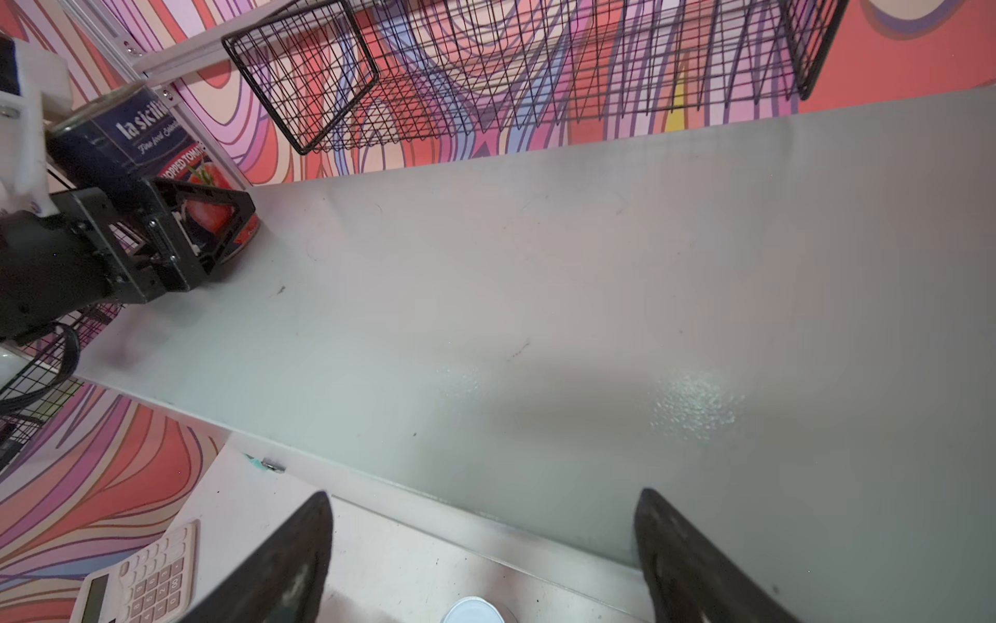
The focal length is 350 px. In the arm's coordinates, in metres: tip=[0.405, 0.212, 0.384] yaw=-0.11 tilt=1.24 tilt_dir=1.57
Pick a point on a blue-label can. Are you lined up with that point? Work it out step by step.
Blue-label can: at (134, 134)
Where the gripper would land if lowered straight down: (493, 529)
Offset right in the image ~ -0.200 m
Offset up in the image ~ 0.201 m
Image right, in the arm's axes = (cos(yaw), sin(yaw)) = (cos(-0.11), sin(-0.11)) = (0.994, -0.110)
Image up, in the arm's axes = (-sin(yaw), cos(yaw)) = (0.110, 0.994)
Move = offset right * image right + offset up * image up = -0.200 * (0.994, -0.110) + 0.201 * (0.110, 0.994) = (-0.177, 0.222) m
Goal = tip + move = (0.405, 0.212) + (-0.177, 0.222) = (0.228, 0.434) m
Distance to move = sqrt((-0.177)**2 + 0.222**2) = 0.284 m
Lined up (within 0.02 m)? 0.284 >= 0.02, so no
